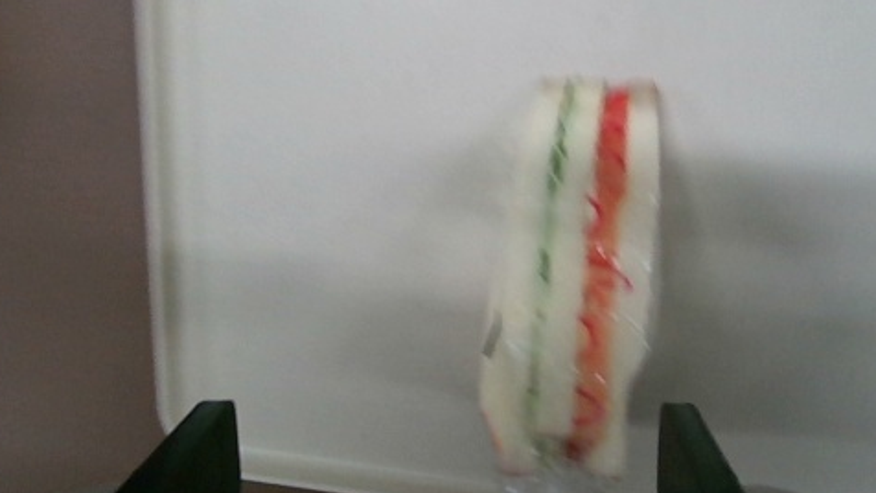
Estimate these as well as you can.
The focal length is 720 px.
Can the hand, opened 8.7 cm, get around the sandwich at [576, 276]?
yes
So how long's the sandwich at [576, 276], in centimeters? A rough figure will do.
14 cm
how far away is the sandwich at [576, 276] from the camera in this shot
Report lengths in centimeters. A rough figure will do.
23 cm
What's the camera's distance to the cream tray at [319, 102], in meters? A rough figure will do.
0.30 m
